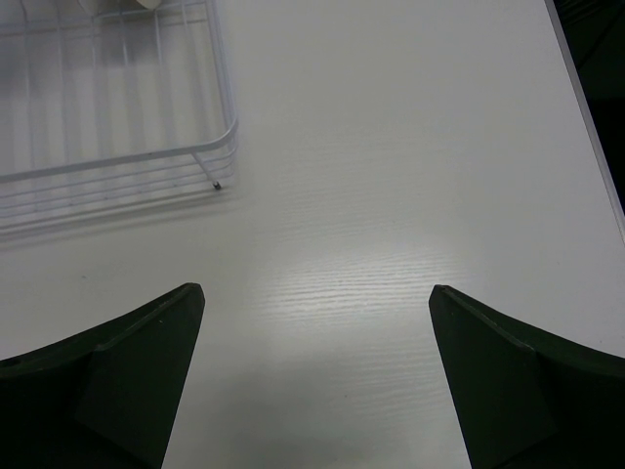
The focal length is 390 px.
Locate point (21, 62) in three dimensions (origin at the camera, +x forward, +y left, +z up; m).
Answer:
(0.377, 0.295, 0.176)

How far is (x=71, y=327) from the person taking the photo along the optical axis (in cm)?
31.8

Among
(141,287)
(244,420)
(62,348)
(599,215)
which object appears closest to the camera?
(62,348)

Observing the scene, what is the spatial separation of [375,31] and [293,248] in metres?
0.251

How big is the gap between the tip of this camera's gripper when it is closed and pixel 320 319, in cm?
18.8

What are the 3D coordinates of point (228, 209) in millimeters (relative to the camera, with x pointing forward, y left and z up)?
(350, 83, 27)

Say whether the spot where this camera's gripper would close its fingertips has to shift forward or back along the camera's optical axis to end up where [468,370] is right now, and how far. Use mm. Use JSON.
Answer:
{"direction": "back", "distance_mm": 36}

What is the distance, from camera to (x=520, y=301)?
34.3 centimetres

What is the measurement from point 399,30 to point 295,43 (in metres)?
0.113

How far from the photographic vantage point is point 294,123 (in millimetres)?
374

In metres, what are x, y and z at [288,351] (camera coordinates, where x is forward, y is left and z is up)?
(0.323, 0.026, -0.094)

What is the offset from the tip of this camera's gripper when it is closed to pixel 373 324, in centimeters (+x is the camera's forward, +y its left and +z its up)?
(18.3, -4.9, -5.2)

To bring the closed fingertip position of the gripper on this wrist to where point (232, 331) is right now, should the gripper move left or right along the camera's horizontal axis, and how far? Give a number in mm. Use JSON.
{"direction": "left", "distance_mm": 70}

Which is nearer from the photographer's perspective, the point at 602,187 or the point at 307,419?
the point at 307,419

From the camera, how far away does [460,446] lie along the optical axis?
311 millimetres

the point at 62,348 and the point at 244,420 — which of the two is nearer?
the point at 62,348

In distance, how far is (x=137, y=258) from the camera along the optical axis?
0.335m

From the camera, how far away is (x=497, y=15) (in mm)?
421

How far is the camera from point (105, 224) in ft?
1.120

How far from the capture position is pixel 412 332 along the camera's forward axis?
332 millimetres

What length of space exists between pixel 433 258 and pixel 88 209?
31.5 cm

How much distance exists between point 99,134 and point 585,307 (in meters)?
0.480

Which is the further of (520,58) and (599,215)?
(520,58)

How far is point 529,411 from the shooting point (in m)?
0.079

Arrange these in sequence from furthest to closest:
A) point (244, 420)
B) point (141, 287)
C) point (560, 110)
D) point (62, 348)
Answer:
1. point (560, 110)
2. point (141, 287)
3. point (244, 420)
4. point (62, 348)

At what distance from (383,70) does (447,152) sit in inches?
4.29

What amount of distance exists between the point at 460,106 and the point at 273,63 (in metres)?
0.195
